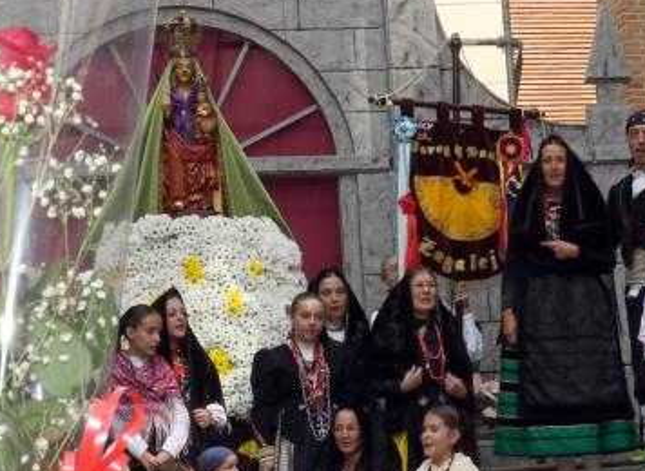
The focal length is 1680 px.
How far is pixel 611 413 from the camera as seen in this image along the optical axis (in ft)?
29.3

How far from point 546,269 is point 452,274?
1.33 meters

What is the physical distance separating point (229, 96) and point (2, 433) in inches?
402

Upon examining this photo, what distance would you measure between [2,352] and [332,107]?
1013 centimetres

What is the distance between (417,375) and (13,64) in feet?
20.2

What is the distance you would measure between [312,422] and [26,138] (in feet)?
20.6

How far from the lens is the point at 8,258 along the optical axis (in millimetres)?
2319

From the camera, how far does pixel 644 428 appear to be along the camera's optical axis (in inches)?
367

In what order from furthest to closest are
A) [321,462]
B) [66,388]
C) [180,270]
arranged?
[180,270], [321,462], [66,388]

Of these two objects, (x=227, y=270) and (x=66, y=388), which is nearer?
(x=66, y=388)

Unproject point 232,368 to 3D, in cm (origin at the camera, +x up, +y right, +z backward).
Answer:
(-78, -53, -985)

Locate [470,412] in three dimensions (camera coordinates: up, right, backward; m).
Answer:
(-0.92, 0.77, -8.76)

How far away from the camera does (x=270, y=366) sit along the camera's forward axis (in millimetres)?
8832

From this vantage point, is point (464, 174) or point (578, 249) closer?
point (578, 249)

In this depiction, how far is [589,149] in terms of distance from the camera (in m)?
12.2

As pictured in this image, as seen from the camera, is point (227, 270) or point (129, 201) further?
point (227, 270)

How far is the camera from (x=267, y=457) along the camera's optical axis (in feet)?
28.3

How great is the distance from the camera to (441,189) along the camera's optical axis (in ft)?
34.4

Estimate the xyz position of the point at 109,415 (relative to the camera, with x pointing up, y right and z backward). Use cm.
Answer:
(-22, -26, -202)

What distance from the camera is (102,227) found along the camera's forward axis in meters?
2.42

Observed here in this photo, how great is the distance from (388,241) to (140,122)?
9605 millimetres

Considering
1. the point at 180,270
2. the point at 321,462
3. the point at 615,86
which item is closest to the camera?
the point at 321,462

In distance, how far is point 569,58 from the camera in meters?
19.1
